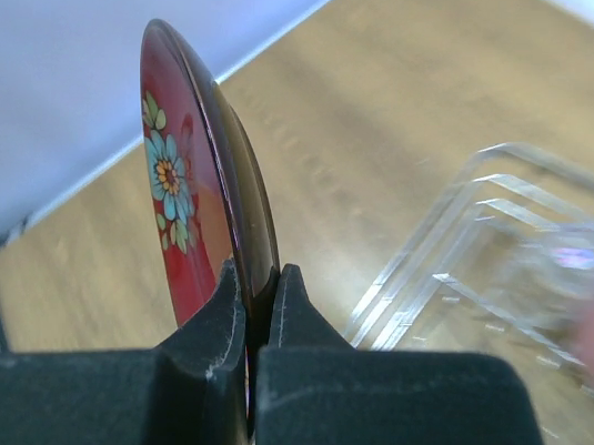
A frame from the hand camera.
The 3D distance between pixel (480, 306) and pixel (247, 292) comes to 30.6 cm.
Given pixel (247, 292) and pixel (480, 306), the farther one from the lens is pixel (480, 306).
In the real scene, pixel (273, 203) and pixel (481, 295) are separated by 21.1 cm, point to point.
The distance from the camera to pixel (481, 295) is 36.4 cm.
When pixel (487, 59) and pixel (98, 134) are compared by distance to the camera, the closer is pixel (487, 59).
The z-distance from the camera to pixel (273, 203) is 44.9 cm.
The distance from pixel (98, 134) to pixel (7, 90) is 11.6 cm.
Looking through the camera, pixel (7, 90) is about 44.7 cm away.
